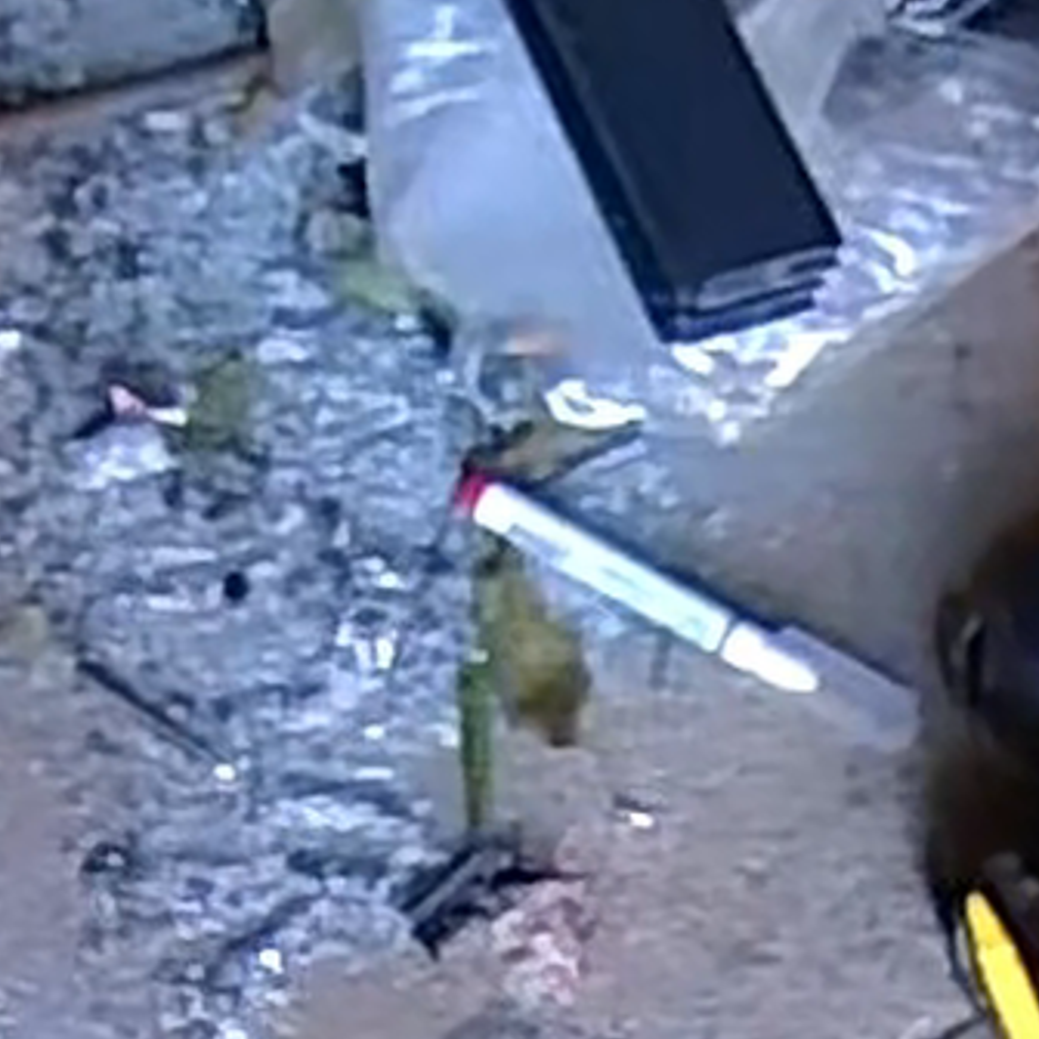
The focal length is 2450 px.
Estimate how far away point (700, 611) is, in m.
0.634
